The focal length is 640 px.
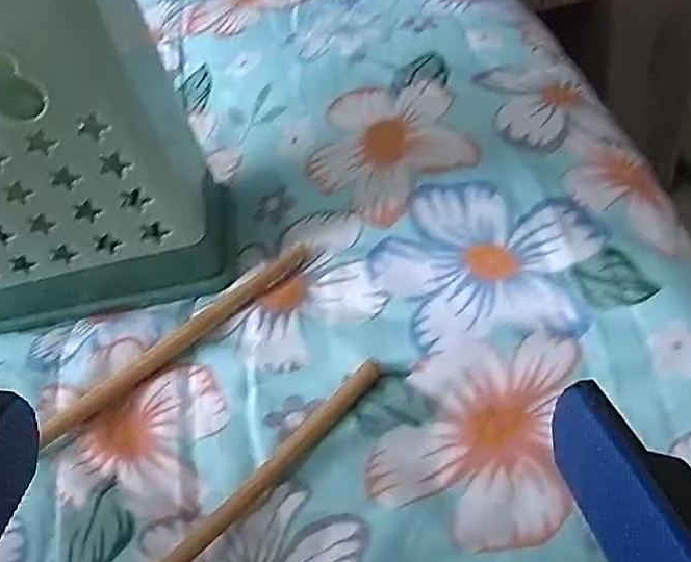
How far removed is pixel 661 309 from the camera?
0.595 ft

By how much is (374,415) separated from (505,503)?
4.7 centimetres

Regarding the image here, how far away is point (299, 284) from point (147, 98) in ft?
0.265

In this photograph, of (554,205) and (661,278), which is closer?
(661,278)

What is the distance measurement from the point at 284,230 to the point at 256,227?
13 millimetres

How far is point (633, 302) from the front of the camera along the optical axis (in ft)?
0.607

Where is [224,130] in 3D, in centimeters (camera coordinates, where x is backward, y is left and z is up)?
(-27.7, 5.4, 6.7)

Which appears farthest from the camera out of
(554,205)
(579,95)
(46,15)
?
(579,95)

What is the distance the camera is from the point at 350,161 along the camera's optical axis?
243 mm

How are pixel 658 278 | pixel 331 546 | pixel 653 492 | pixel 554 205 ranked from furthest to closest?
pixel 554 205
pixel 658 278
pixel 331 546
pixel 653 492

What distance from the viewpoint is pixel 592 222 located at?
0.669 ft

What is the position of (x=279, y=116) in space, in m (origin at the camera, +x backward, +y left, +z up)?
(-0.267, 0.028, 0.071)

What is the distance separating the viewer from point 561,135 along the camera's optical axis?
9.25 inches

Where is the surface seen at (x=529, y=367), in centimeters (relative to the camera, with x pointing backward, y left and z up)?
(-18.4, -5.4, -2.6)

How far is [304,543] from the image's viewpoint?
6.59 inches

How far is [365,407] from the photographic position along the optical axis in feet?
0.620

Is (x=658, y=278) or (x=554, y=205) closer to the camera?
(x=658, y=278)

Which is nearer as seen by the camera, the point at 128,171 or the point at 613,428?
the point at 613,428

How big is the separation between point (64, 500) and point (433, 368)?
125mm

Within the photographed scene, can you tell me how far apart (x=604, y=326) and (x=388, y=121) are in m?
0.118

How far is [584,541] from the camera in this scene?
6.00 inches

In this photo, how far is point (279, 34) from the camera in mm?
297

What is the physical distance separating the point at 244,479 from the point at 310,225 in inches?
3.81
